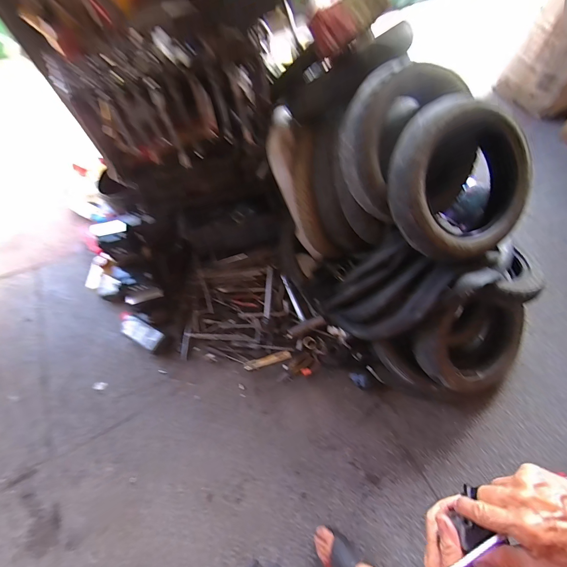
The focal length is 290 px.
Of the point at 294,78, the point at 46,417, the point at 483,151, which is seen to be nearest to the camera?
the point at 483,151

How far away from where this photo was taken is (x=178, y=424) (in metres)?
1.015

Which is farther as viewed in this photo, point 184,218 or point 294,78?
point 184,218

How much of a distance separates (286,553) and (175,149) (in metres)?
1.234

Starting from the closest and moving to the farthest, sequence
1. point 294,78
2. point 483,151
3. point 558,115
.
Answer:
point 483,151, point 294,78, point 558,115

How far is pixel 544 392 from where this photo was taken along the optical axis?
3.231 ft

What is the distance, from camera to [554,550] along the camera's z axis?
0.252 metres

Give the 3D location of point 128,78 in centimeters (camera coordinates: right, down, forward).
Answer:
(-38.3, -50.6, 70.9)

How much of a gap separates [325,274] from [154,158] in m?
0.715

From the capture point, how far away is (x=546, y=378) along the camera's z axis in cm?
99.9

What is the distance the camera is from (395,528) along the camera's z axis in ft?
2.773

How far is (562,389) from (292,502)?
97.4 centimetres

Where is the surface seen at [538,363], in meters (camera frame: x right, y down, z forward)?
(0.908, 0.284, 1.023)

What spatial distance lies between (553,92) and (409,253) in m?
1.360

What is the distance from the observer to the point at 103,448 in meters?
1.015

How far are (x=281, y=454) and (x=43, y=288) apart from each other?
1358 mm

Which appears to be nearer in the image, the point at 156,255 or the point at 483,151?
the point at 483,151

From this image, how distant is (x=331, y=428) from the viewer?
39.08 inches

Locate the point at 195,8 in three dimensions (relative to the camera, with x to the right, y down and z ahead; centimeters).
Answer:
(-19.6, -61.0, 63.7)

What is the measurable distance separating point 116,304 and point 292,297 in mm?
822

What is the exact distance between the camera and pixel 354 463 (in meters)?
0.936

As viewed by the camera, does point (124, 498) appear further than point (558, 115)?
No

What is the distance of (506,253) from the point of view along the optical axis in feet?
2.781
